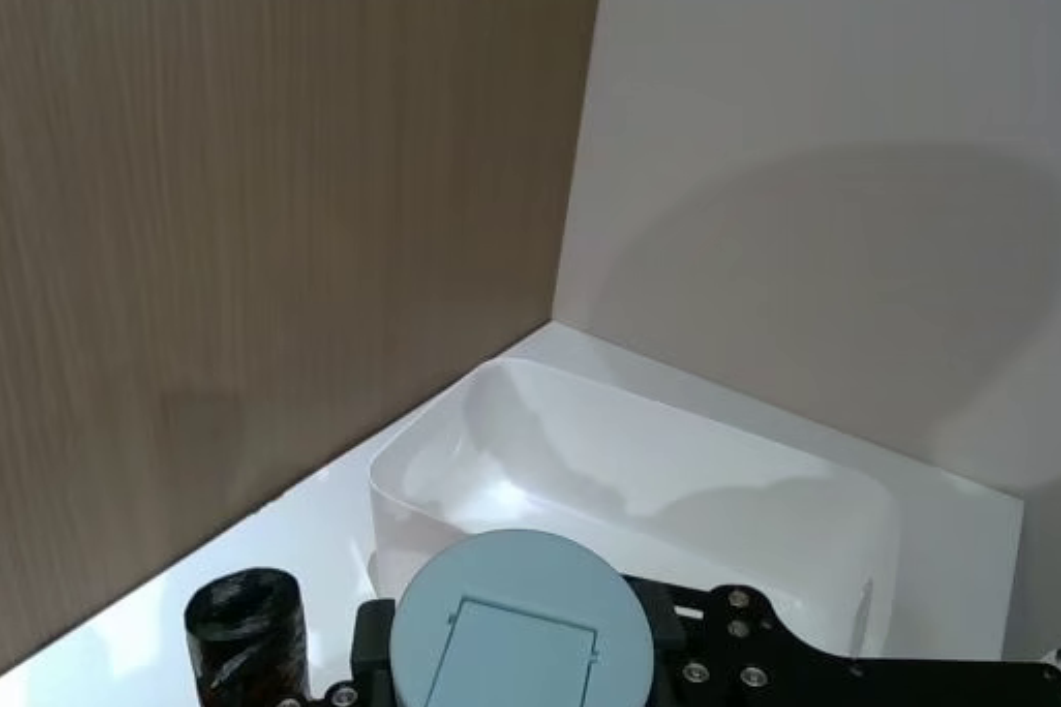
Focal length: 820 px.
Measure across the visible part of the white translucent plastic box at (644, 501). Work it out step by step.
True size ~ 32.7 cm
Endpoints: (371, 466), (898, 534)
Size in pixels = sqrt((898 - 371)**2 + (534 - 466)**2) = 531 px
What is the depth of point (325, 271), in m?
0.597
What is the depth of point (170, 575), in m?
0.560
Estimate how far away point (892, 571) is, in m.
0.467
